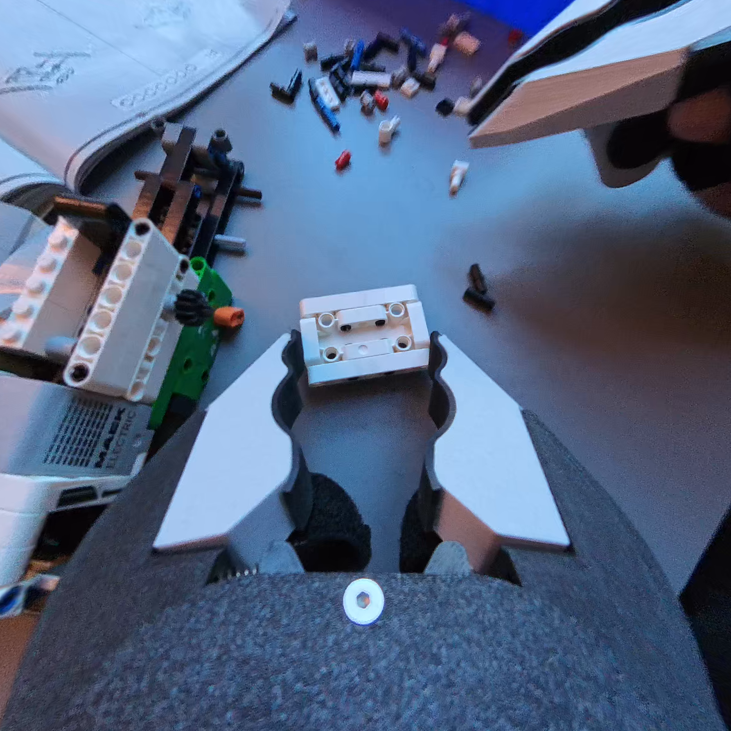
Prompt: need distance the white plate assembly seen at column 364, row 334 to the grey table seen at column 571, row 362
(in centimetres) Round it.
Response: 10 centimetres

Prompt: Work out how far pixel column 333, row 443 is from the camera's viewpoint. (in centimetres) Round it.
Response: 15 centimetres

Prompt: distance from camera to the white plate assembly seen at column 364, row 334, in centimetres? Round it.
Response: 15 centimetres

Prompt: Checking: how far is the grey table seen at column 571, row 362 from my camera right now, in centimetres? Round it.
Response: 16 centimetres

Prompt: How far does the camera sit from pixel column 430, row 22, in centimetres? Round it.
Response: 23 centimetres

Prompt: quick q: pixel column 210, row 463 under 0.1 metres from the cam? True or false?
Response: true

